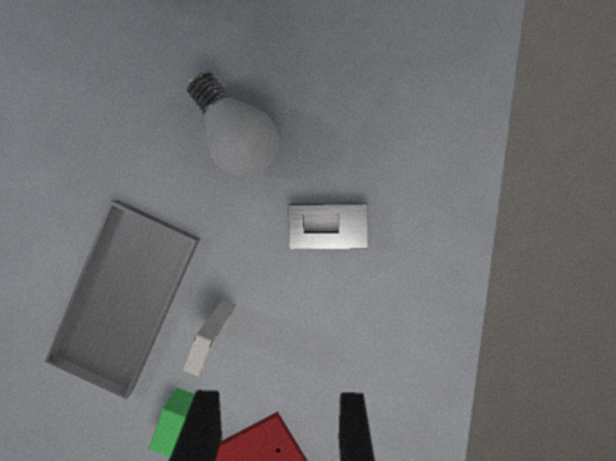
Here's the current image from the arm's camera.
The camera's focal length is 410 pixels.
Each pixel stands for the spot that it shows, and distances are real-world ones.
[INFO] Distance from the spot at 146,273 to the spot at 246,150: 155 mm
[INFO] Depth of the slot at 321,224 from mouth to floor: 15 mm
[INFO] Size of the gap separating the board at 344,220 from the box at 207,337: 73 mm
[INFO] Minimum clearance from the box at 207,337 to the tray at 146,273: 41 mm
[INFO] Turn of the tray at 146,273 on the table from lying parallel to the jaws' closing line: 66°
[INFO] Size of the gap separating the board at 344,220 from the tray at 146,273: 80 mm
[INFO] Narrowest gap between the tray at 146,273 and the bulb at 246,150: 68 mm
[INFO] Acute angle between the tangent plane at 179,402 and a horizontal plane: 90°
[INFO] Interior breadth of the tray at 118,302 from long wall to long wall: 75 mm
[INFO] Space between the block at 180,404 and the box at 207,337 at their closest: 65 mm
